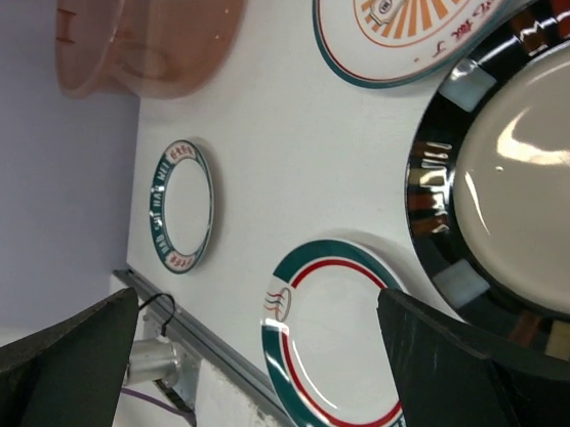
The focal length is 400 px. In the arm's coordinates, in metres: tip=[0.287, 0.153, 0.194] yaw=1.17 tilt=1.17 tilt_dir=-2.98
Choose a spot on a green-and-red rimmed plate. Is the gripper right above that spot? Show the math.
Green-and-red rimmed plate: at (321, 335)
Going straight down, the gripper lands at: (478, 276)
Error right in the image ≈ -0.160 m
Error up in the image ≈ -0.065 m
Image right, in the arm's axes = (cos(yaw), sin(yaw)) = (cos(1.17), sin(1.17)) = (0.390, 0.921)
Image up, in the arm's axes = (-sin(yaw), cos(yaw)) = (-0.921, 0.390)
Move = error right × image right + error up × image up = -0.160 × (0.390, 0.921) + (-0.065) × (-0.921, 0.390) = (-0.003, -0.173) m
Target = tip + move = (0.287, 0.153) + (-0.003, -0.173) = (0.284, -0.020) m
Length of the move = √((-0.003)² + (-0.173)²) = 0.173 m
Lined up (within 0.02 m)? 0.173 ≥ 0.02, so no
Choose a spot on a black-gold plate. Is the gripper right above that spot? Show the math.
Black-gold plate: at (548, 23)
Going straight down, the gripper lands at: (478, 276)
Error right in the image ≈ 0.048 m
Error up in the image ≈ 0.152 m
Image right, in the arm's axes = (cos(yaw), sin(yaw)) = (cos(1.17), sin(1.17)) = (0.390, 0.921)
Image up, in the arm's axes = (-sin(yaw), cos(yaw)) = (-0.921, 0.390)
Move = error right × image right + error up × image up = 0.048 × (0.390, 0.921) + 0.152 × (-0.921, 0.390) = (-0.121, 0.103) m
Target = tip + move = (0.287, 0.153) + (-0.121, 0.103) = (0.166, 0.256) m
Length of the move = √((-0.121)² + 0.103²) = 0.159 m
Lined up (within 0.02 m)? 0.159 ≥ 0.02, so no
